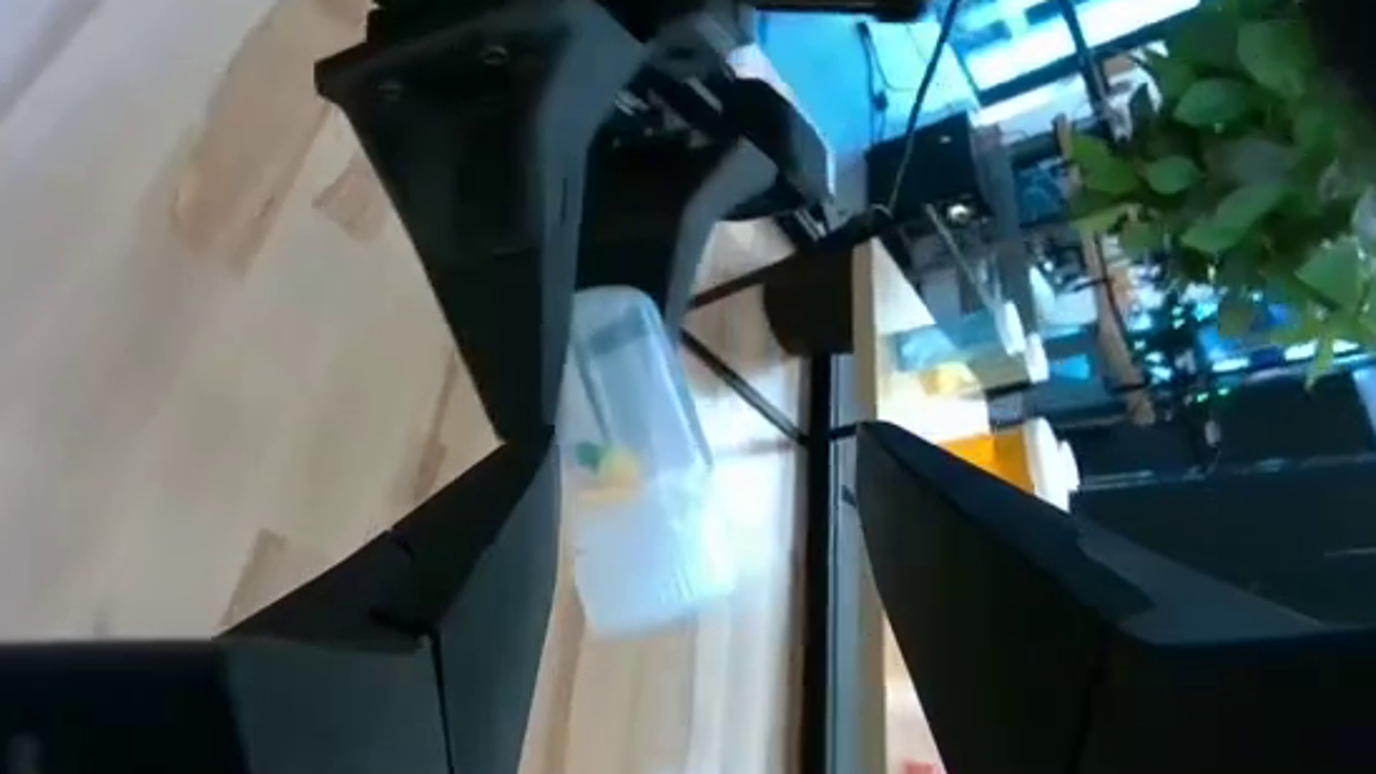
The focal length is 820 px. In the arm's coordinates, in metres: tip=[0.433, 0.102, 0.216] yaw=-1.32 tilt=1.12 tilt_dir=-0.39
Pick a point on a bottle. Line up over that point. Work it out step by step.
Bottle: pixel (623, 458)
Where the gripper would land: (86, 604)
Error right in the picture ≈ 0.020 m
Error up in the picture ≈ 0.013 m
Picture right, in the arm's axes = (cos(yaw), sin(yaw)) = (cos(-1.32), sin(-1.32)) = (0.248, -0.969)
Picture up, in the arm's axes = (-sin(yaw), cos(yaw)) = (0.969, 0.248)
Move = error right × picture right + error up × picture up = 0.020 × (0.248, -0.969) + 0.013 × (0.969, 0.248) = (0.018, -0.016) m
New position = tip + move = (0.433, 0.102) + (0.018, -0.016) = (0.451, 0.086) m
Length of the move = √(0.018² + (-0.016)²) = 0.024 m
Lined up before moving (within 0.02 m)? 0.024 ≥ 0.02, so no
